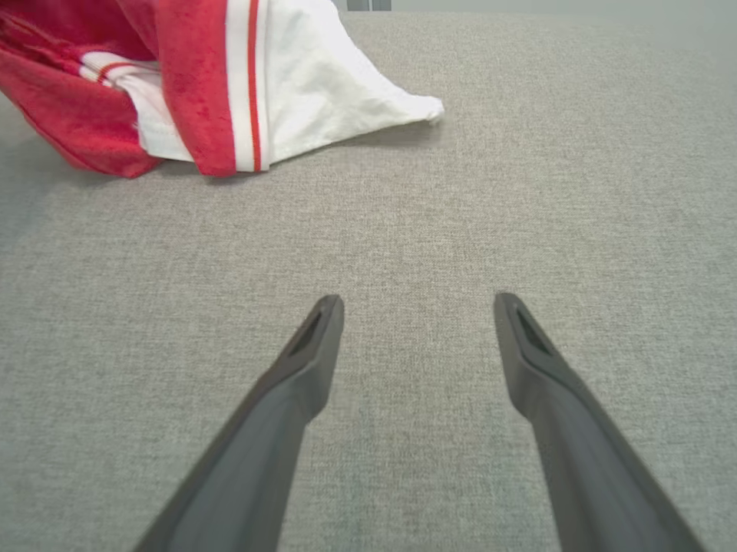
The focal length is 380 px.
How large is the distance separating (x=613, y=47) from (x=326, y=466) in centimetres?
37.6

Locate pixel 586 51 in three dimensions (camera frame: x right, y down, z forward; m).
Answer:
(0.176, -0.183, 0.288)

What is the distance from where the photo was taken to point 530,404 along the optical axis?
3.11 inches

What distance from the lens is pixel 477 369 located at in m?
0.151

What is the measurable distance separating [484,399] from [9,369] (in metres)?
0.197

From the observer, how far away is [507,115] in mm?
234

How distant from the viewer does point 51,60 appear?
19.2cm

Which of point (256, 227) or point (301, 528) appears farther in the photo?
point (256, 227)

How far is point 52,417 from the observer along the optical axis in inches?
6.17

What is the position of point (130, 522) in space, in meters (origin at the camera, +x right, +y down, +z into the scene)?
(-0.084, 0.088, 0.140)

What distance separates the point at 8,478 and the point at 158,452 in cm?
6.0

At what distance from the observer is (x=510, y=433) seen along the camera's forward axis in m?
0.139

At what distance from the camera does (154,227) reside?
196 millimetres

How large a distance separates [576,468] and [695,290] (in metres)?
0.155

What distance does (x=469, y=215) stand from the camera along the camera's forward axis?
0.620ft

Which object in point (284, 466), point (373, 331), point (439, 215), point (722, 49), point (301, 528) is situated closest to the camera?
point (284, 466)

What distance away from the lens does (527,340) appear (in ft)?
0.276

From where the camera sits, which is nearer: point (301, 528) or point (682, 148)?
point (301, 528)

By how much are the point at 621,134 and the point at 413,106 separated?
13.2 centimetres

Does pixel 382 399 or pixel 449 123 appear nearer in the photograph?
pixel 382 399

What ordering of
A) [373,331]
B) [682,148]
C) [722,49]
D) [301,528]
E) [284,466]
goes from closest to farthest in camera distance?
[284,466] < [301,528] < [373,331] < [682,148] < [722,49]

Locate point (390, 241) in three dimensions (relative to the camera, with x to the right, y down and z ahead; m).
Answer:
(0.011, -0.017, 0.183)

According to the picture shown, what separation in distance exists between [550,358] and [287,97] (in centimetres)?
18.6
